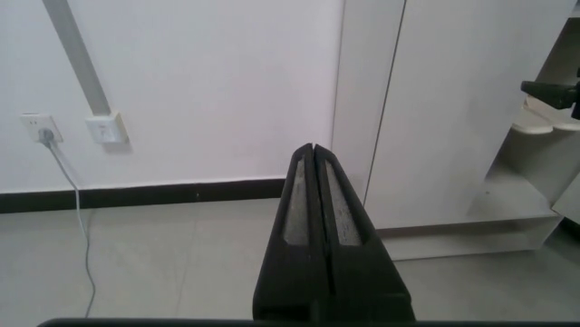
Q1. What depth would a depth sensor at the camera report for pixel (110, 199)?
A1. 594mm

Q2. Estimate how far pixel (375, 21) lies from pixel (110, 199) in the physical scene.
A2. 579mm

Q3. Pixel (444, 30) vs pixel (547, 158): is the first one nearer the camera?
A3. Yes

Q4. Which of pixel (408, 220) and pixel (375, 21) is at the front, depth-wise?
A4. Pixel (375, 21)

